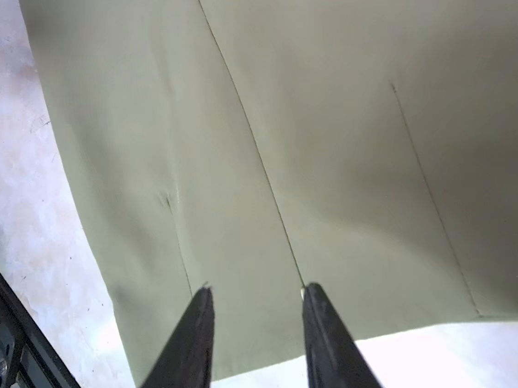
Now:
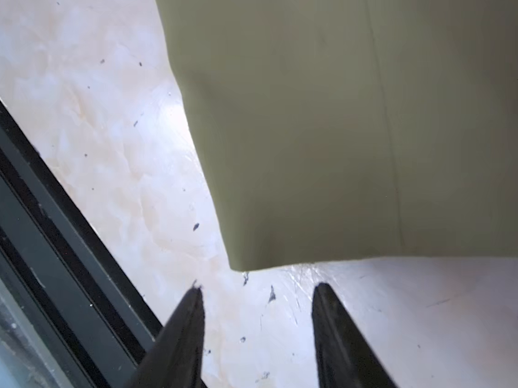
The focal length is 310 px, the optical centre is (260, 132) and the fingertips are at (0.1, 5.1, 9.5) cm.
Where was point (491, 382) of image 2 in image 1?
out of view
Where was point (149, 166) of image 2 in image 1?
[119, 366]
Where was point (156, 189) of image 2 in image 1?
[125, 381]
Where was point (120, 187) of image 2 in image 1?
[110, 387]
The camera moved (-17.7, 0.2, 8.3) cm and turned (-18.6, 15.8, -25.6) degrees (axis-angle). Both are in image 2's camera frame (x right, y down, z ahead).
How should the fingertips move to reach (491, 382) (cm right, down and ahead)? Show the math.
Match in image 1: out of view, so can't triangulate
Depth ≈ 12.3 cm
Right of the camera ≈ 9.2 cm
Down from the camera ≈ 9.3 cm
Offset = (right, down, depth) − fingertips = (9.2, 9.3, 12.3) − (0.1, 5.1, 9.5) = (9.1, 4.2, 2.8) cm
Between the fingers? no
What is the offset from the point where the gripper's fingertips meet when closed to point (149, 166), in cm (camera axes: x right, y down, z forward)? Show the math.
Match in image 1: (119, 366)
Lens distortion: small
Corrected for the turn = (119, 366) rotated by (18.6, -15.8, 25.6) degrees = (-45, 167)
Disparity in x = -45 − 149 = -194 px
Pixels from centre = -45 − 260 = -305 px
Depth = (focal length × move right − pixels from centre × move ahead) ÷ disparity = (310 × (-17.7) − (-305) × 8.3) ÷ (-194) = (-5487 − (-2531.5)) ÷ (-194) = -2955.5 ÷ (-194) = 15.2 cm
Right of the camera = (x − centre x) × depth ÷ focal length = (149 − 260) × 15.2 ÷ 310 = -5.4 cm
Down from the camera = (y − centre y) × depth ÷ focal length = (166 − 132) × 15.2 ÷ 310 = 1.7 cm
Offset = (right, down, depth) − fingertips = (-5.4, 1.7, 15.2) − (0.1, 5.1, 9.5) = (-5.5, -3.4, 5.7) cm
Between the fingers? no
